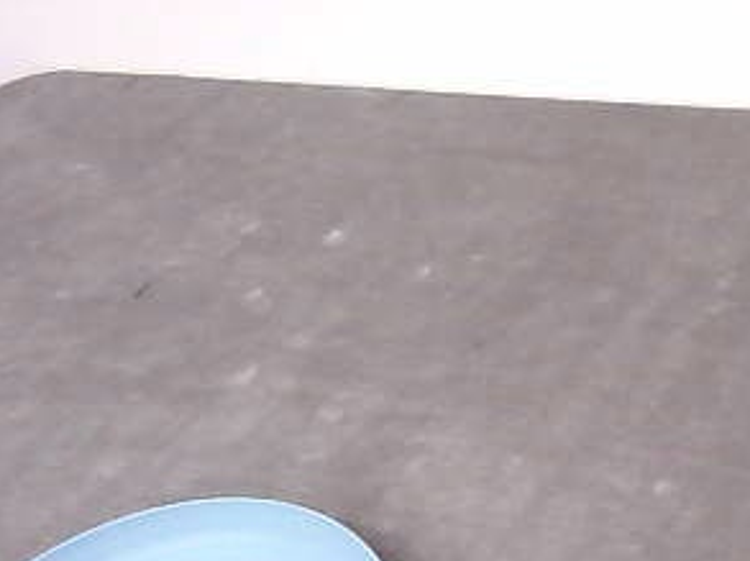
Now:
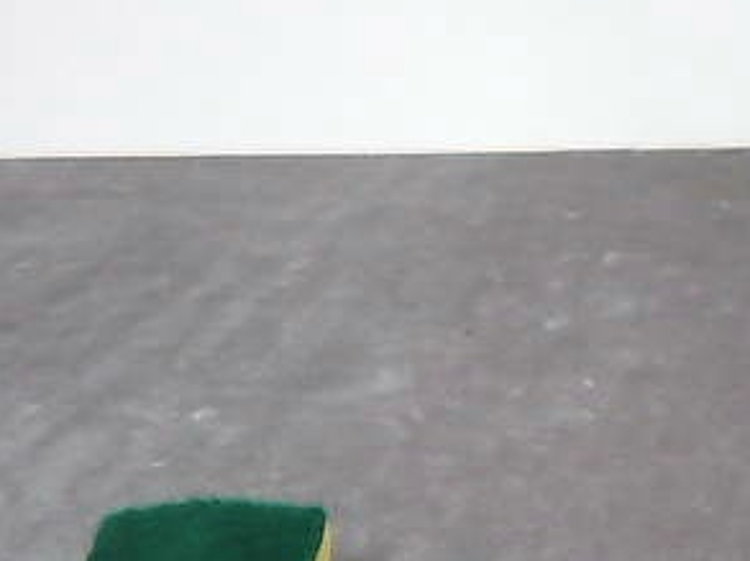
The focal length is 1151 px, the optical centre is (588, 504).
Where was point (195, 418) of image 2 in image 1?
[658, 492]
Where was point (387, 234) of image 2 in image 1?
out of view
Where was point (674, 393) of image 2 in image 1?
out of view
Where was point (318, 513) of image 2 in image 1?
out of view
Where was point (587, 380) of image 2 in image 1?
out of view
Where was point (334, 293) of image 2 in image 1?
out of view
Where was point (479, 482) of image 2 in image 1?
out of view
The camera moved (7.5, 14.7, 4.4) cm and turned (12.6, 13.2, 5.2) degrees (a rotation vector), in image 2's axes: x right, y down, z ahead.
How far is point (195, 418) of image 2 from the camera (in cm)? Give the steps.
Same point in image 1: (658, 492)
Lens distortion: small
With the camera's turn undone = (658, 492) rotated by (-12.6, -13.2, -5.2) degrees = (399, 757)
Disparity in y = 757 - 418 = 339 px
Pixels from centre = 757 - 504 = 253 px
Depth = (focal length * move down - pixels from centre * move ahead) / disparity = (1151 * 14.7 - 253 * 4.4) / 339 = (16919.7 - 1113.2) / 339 = 15806.5 / 339 = 46.6 cm
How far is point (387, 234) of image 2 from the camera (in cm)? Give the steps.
Same point in image 1: out of view, so can't triangulate
Estimated depth ≈ 64.5 cm
